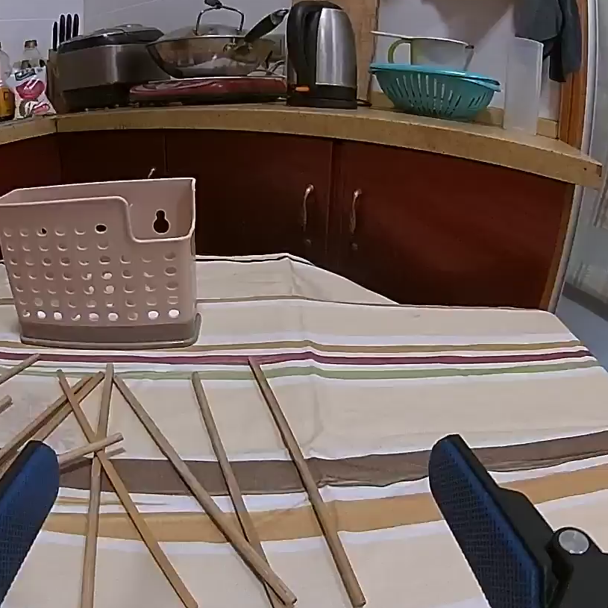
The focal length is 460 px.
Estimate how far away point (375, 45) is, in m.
1.004
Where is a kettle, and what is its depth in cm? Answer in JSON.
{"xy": [322, 56], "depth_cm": 76.9}
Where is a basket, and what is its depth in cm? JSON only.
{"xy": [98, 258], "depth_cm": 38.2}
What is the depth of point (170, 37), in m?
0.941
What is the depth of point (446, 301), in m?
0.689
